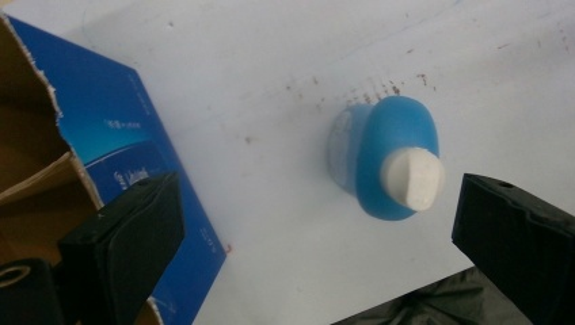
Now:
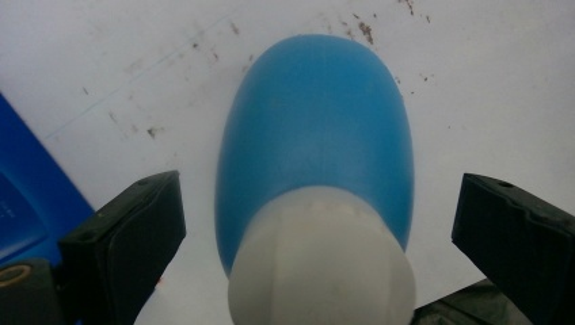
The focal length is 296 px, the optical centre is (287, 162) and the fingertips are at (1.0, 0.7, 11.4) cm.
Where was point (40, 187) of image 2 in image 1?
[172, 167]
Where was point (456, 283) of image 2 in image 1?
[446, 270]
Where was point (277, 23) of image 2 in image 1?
[342, 81]
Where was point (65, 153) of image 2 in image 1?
[184, 148]
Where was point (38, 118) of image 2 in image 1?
[172, 122]
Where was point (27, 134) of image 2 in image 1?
[164, 131]
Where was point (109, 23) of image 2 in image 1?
[235, 68]
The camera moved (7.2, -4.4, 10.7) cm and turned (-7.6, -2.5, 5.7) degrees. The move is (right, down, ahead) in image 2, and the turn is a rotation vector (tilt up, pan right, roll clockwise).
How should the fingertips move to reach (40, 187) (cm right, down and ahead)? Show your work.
In image 1: (172, 167)
Lens distortion: small
Without the rotation = (172, 167) rotated by (7.6, 2.5, -5.7) degrees = (185, 139)
Disparity in x = 185 − 40 = 145 px
Pixels from centre = 185 − 287 = -102 px
Depth = (focal length × move right − pixels from centre × move ahead) / disparity = (296 × 7.2 − (-102) × 10.7) / 145 = (2131.2 − (-1091.4)) / 145 = 3222.6 / 145 = 22.2 cm
Right of the camera ≈ -18.8 cm
Down from the camera ≈ 1.9 cm
From the fingertips = (right, down, depth) − fingertips = (-18.8, 1.9, 22.2) − (1.0, 0.7, 11.4) = (-19.8, 1.2, 10.8) cm
Between the fingers? no
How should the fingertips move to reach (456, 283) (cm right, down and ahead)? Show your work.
In image 1: (446, 270)
Lens distortion: small
Without the rotation = (446, 270) rotated by (7.6, 2.5, -5.7) degrees = (465, 213)
Disparity in y = 213 − 283 = -70 px
Pixels from centre = 213 − 162 = 51 px
Depth = (focal length × move down − pixels from centre × move ahead) / disparity = (296 × (-4.4) − 51 × 10.7) / (-70) = (-1302.4 − 545.7) / (-70) = -1848.1 / (-70) = 26.4 cm
Right of the camera ≈ 15.2 cm
Down from the camera ≈ 10.9 cm
From the fingertips = (right, down, depth) − fingertips = (15.2, 10.9, 26.4) − (1.0, 0.7, 11.4) = (14.2, 10.2, 15.0) cm
Between the fingers? no
